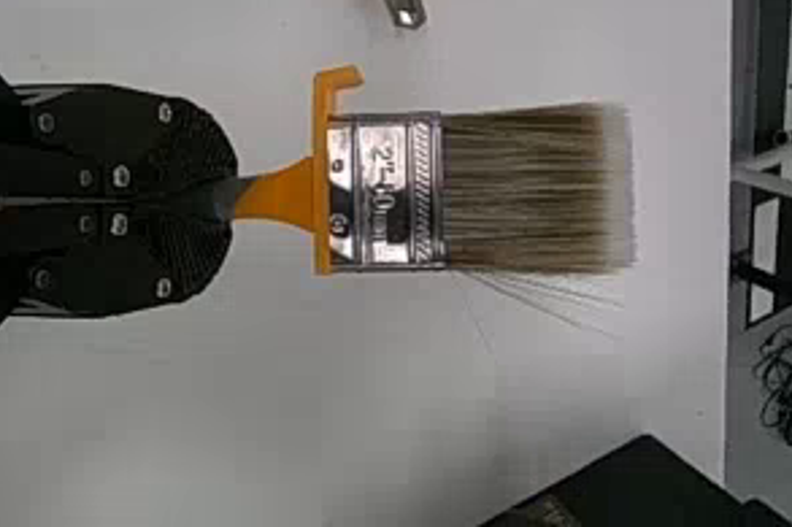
Quick check: width of the heavier metal ferrule (centimetres)? Tell me briefly.
Answer: Roughly 3.3 cm.
Work out how long the heavier metal ferrule is. (in centimetres) Tell me briefly.
Answer: My estimate is 4.6 cm.
